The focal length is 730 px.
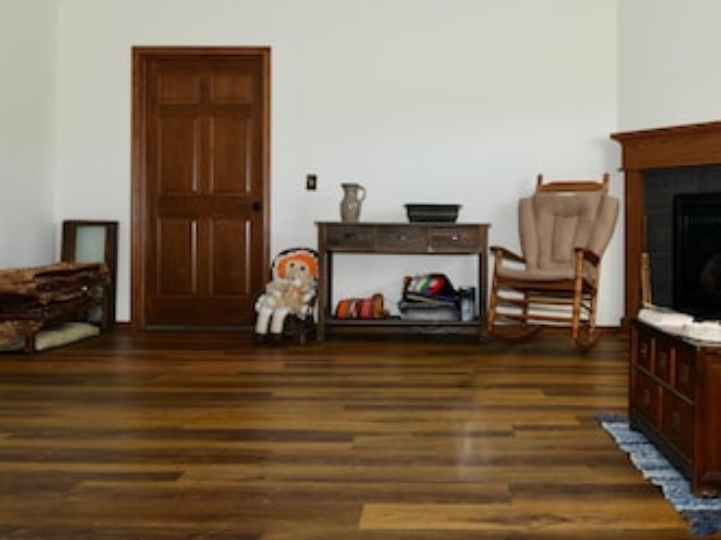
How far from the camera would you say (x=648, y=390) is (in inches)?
88.1

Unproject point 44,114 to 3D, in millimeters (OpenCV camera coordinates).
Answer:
(-2081, -1050, 5013)

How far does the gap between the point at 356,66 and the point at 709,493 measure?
3.84 metres

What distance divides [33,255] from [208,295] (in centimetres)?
111

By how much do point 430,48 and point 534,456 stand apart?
3.43 metres

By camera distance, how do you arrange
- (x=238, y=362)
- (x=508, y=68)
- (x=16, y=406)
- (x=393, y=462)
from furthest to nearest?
(x=508, y=68)
(x=238, y=362)
(x=16, y=406)
(x=393, y=462)

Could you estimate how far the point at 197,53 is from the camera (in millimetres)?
5068

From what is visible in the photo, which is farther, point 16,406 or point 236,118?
point 236,118

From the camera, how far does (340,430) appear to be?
2514 millimetres

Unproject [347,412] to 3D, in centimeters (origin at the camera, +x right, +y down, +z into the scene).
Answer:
(-4, 52, 276)

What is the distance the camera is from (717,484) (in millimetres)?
1782

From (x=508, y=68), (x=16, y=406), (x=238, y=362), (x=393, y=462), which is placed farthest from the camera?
(x=508, y=68)

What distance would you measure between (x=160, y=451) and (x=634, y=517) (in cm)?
138

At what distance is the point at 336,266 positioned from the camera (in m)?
5.06

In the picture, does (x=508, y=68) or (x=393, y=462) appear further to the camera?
(x=508, y=68)

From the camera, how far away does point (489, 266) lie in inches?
194

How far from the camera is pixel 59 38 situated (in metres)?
5.15

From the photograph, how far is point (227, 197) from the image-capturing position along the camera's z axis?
16.8ft

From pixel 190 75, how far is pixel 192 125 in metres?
0.35

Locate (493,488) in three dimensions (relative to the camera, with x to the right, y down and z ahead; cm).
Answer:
(35, 56, 191)

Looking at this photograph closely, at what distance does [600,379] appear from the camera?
3.27 metres

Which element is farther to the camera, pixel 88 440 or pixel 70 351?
pixel 70 351

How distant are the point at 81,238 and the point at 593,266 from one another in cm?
335
